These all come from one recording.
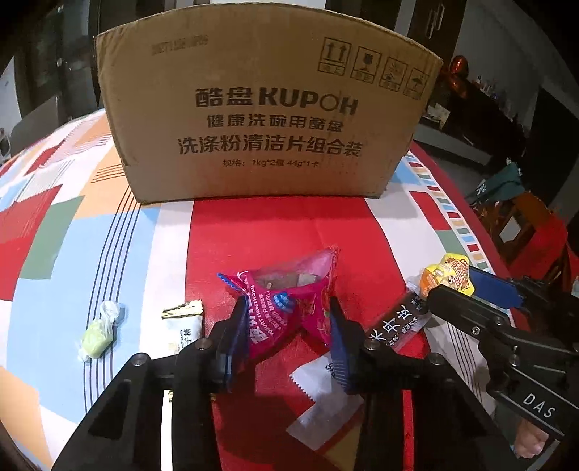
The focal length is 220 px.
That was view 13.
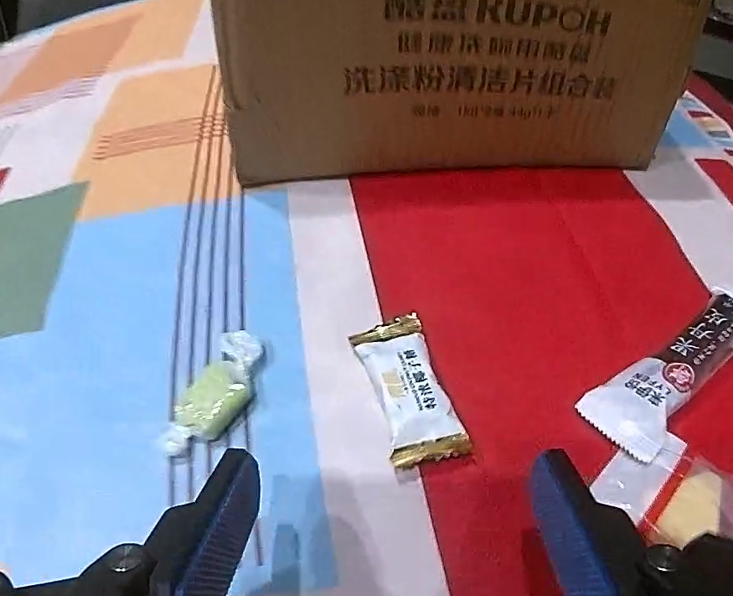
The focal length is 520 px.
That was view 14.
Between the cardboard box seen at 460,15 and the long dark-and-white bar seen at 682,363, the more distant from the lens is the cardboard box.
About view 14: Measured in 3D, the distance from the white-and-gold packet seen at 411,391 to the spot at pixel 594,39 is 7in.
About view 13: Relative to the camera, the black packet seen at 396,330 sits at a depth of 4in.
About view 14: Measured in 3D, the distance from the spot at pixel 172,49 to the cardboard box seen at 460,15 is 12in.
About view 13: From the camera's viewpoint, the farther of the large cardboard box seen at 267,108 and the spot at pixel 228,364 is the large cardboard box seen at 267,108.
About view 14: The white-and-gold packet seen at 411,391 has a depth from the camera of 6in.
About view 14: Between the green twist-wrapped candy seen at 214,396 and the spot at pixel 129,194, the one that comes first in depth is the green twist-wrapped candy seen at 214,396.
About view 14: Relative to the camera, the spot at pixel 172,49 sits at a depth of 15in.
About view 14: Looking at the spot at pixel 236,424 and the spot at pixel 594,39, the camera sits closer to the spot at pixel 236,424.
